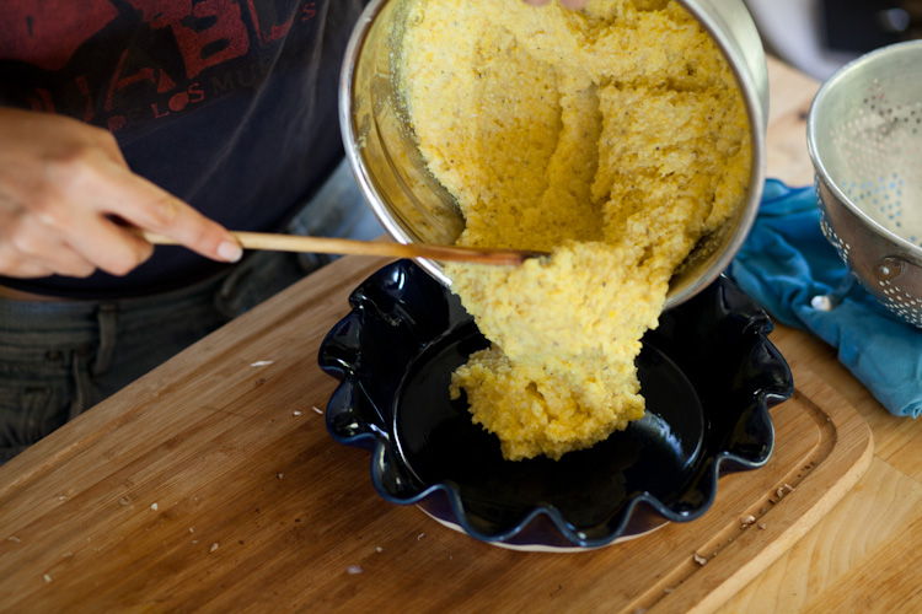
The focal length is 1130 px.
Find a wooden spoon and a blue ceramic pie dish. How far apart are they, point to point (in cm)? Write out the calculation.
Wooden spoon: pixel (369, 248), depth ≈ 60.7 cm
Blue ceramic pie dish: pixel (574, 489), depth ≈ 66.6 cm
Offset across the image ≈ 18.1 cm
Depth offset = 66.6 - 60.7 = 5.9 cm
Distance = sqrt(offset across the image^2 + depth offset^2) = sqrt(18.1^2 + 5.9^2) = 19.0 cm
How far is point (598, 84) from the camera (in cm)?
67.0
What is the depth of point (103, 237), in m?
0.562
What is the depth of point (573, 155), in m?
0.694
